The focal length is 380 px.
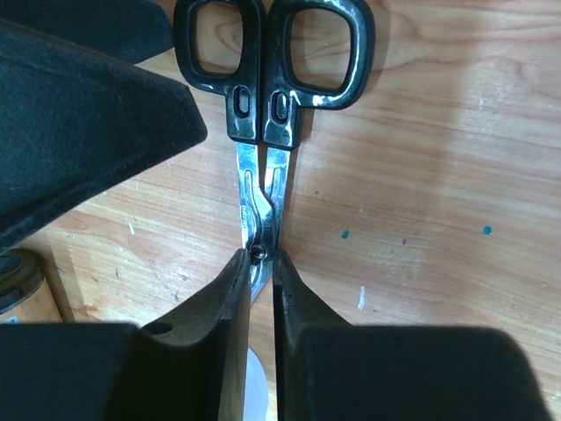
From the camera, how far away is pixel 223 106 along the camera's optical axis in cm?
12.8

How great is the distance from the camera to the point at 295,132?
0.393ft

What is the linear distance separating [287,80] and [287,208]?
0.154ft

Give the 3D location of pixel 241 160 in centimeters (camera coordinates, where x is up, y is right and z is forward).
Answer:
(1.7, -1.3, 13.1)

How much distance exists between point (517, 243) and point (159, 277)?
0.149m

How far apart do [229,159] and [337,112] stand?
43 mm

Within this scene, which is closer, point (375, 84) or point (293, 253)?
point (375, 84)

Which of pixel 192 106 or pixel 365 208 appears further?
pixel 365 208

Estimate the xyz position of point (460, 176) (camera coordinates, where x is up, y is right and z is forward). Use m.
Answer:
(0.010, 0.055, 0.115)

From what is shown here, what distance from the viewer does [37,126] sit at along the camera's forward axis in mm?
66

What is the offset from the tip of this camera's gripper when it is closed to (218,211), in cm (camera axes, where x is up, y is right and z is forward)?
(1.8, -1.8, 0.2)

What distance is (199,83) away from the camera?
0.401 ft

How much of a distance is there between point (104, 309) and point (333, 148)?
0.162 m

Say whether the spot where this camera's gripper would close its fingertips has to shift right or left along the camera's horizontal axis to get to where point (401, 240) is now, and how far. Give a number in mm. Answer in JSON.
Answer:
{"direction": "right", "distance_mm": 48}

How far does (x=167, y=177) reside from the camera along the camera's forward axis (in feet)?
0.495

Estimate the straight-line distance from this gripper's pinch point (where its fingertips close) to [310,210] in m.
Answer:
0.028

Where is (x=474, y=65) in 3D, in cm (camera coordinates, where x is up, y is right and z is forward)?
(3.9, 5.2, 10.0)

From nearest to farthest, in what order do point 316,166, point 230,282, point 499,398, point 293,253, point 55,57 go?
point 499,398
point 55,57
point 230,282
point 316,166
point 293,253

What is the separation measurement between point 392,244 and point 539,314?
0.054 metres

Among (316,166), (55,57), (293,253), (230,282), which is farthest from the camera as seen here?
(293,253)

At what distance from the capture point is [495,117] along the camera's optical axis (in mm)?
104

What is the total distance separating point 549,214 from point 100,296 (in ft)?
0.675

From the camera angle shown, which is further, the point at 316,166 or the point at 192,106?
the point at 316,166

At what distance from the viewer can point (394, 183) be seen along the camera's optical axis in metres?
0.122

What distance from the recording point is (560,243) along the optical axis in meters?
0.114

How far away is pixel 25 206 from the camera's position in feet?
0.234

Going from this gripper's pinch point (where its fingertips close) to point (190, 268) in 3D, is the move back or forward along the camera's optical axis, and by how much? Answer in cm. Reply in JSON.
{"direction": "forward", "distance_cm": 2.2}
